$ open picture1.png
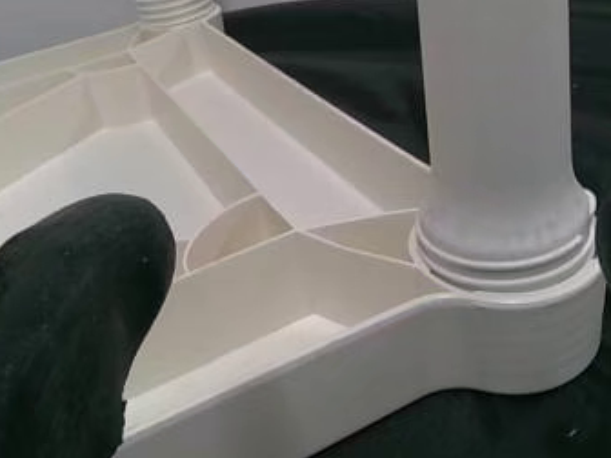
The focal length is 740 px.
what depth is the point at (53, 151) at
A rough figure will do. 0.44 m.
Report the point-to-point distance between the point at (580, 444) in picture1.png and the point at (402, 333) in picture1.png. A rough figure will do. 0.06 m.
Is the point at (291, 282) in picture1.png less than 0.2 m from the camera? No.
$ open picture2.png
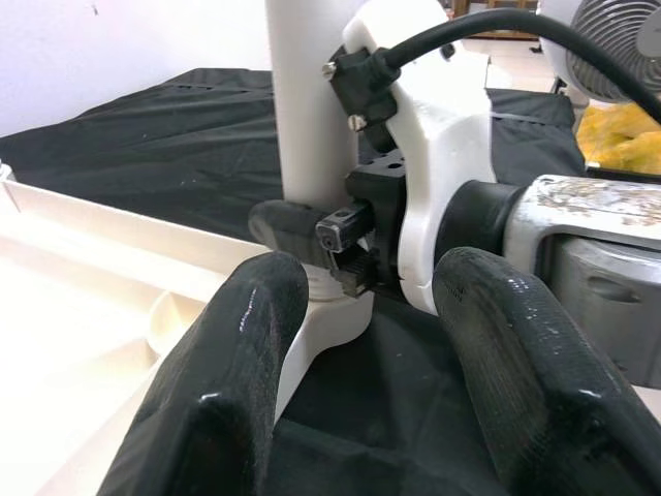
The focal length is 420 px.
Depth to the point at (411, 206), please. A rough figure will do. 0.15 m.
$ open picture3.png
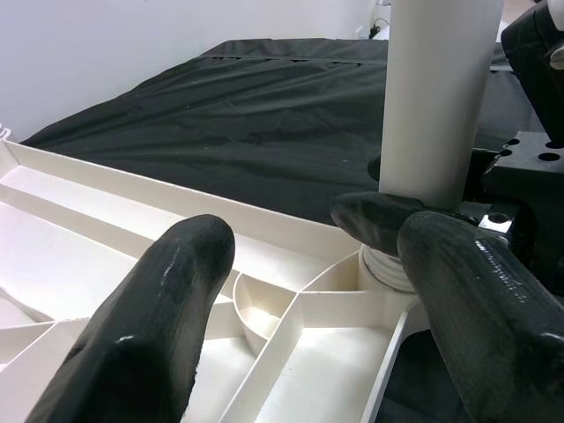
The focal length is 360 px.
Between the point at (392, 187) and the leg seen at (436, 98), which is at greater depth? The point at (392, 187).
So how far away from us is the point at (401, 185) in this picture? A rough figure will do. 0.14 m.
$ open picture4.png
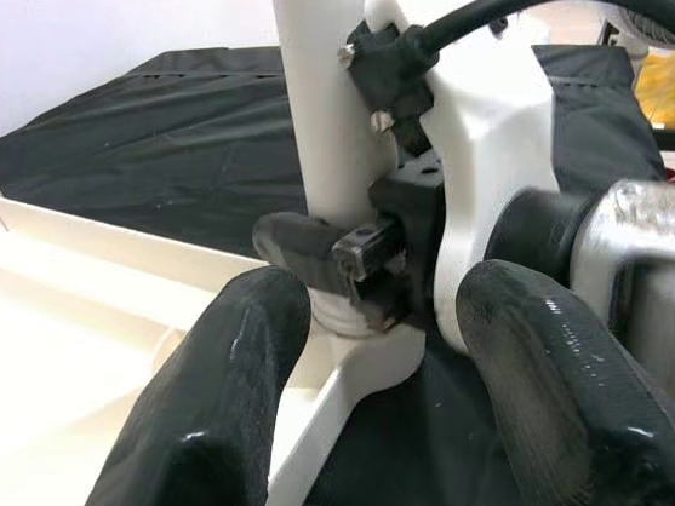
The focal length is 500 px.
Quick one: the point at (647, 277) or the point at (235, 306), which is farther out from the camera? The point at (647, 277).
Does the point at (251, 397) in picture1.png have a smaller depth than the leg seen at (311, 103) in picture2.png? No.
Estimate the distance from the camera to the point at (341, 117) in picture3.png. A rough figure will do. 0.34 m.
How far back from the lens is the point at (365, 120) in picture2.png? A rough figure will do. 0.14 m.
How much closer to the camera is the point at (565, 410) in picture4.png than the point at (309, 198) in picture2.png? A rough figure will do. 0.14 m.
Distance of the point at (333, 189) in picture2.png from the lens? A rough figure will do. 0.19 m.
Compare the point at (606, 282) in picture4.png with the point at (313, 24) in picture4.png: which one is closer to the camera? The point at (606, 282) in picture4.png.
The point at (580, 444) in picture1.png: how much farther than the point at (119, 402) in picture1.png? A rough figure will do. 0.13 m.
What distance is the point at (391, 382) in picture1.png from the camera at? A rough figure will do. 0.22 m.
